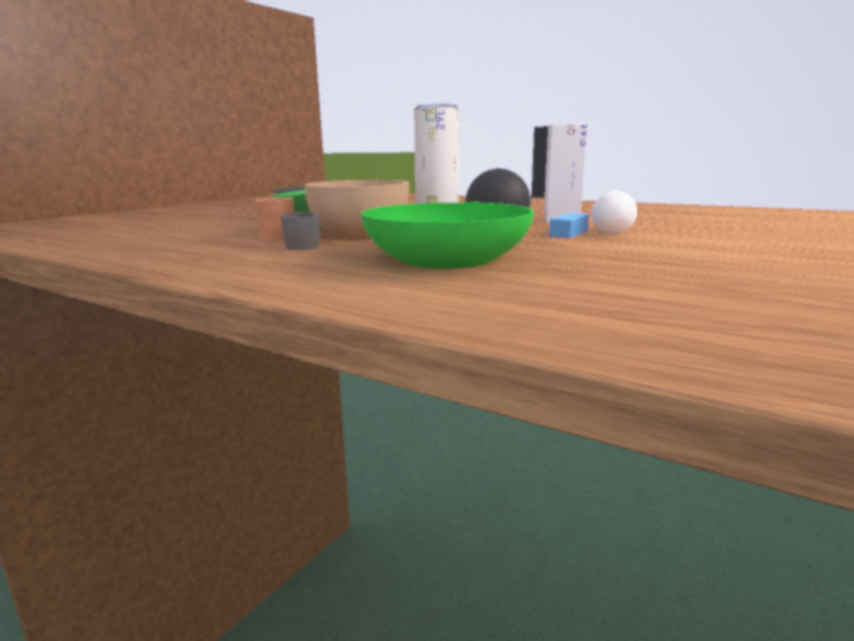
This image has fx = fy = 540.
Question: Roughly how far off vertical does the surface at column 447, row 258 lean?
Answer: About 51 degrees

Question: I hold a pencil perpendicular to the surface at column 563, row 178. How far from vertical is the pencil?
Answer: About 90 degrees

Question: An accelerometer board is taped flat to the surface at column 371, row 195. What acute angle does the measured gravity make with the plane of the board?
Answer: About 3 degrees

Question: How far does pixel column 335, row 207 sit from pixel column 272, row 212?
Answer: About 7 cm

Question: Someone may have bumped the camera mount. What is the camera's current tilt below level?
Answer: About 18 degrees

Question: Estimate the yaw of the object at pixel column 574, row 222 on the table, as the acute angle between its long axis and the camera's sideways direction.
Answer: About 56 degrees

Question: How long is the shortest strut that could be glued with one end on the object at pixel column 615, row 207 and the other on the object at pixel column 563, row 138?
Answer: About 6 cm

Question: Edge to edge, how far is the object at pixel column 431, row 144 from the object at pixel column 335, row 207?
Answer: About 6 cm

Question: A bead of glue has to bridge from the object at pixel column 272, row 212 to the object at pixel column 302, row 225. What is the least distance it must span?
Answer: About 3 cm

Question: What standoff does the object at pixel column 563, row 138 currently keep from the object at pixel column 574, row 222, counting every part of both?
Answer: About 5 cm

